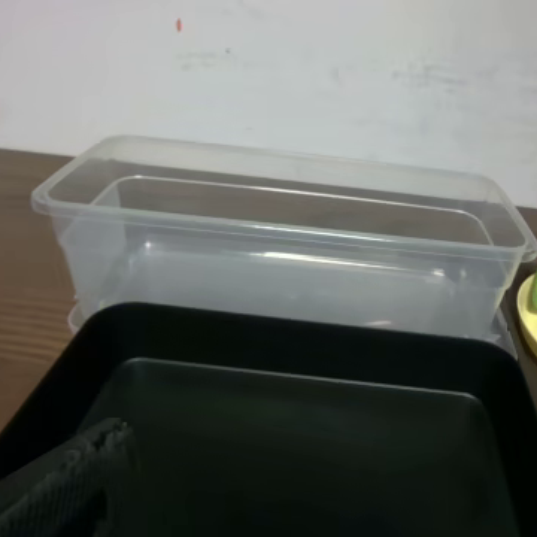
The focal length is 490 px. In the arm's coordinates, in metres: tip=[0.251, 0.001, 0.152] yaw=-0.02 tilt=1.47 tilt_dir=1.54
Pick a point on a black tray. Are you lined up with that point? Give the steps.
Black tray: pixel (340, 427)
Where the gripper would land if lowered straight down: below the image
Gap right in the image: about 0.020 m
Gap up in the image: about 0.137 m
Image right, in the arm's axes = (cos(yaw), sin(yaw)) = (cos(-0.02), sin(-0.02)) = (1.000, -0.020)
Image up, in the arm's axes = (-sin(yaw), cos(yaw)) = (0.020, 1.000)
Move = gap right * image right + gap up * image up = 0.020 * (1.000, -0.020) + 0.137 * (0.020, 1.000) = (0.023, 0.137) m
Target = tip + move = (0.251, 0.001) + (0.023, 0.137) = (0.274, 0.138) m
Distance to move = sqrt(0.023^2 + 0.137^2) = 0.139 m
Lined up (within 0.02 m)? 0.139 >= 0.02, so no
